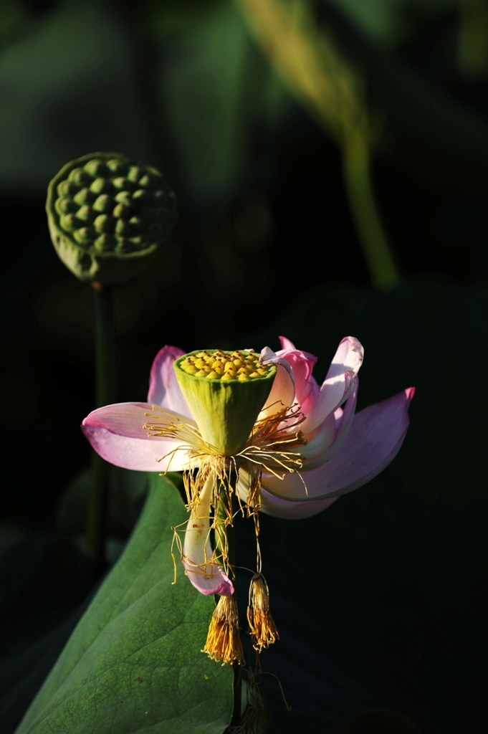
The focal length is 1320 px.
* **distance from camera to pixel (30, 556):** 98.2 centimetres.
* **distance from camera to the lotus flower @ (249, 439):** 67.0 centimetres.
* **distance from camera to the lotus seed pod @ (109, 216):** 82.4 centimetres.
* **distance from camera to the dried stamen @ (261, 614):** 65.7 centimetres.
